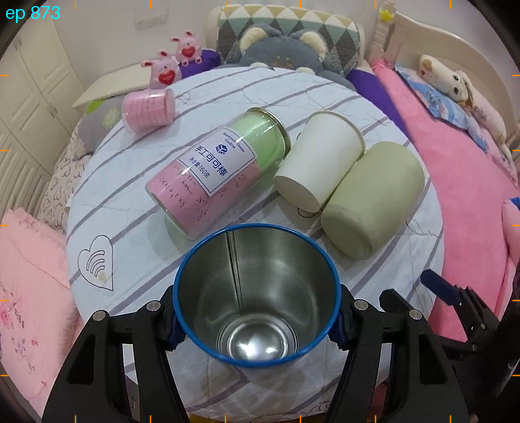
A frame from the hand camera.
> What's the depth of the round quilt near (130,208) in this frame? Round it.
about 0.20 metres
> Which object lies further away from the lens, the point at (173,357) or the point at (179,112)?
the point at (179,112)
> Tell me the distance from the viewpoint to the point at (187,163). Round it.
about 0.15 metres
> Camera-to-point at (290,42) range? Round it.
about 0.57 metres
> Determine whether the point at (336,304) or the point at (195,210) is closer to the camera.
the point at (336,304)
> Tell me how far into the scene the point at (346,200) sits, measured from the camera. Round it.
about 0.14 metres
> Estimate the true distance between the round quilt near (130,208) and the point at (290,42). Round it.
about 0.82 metres
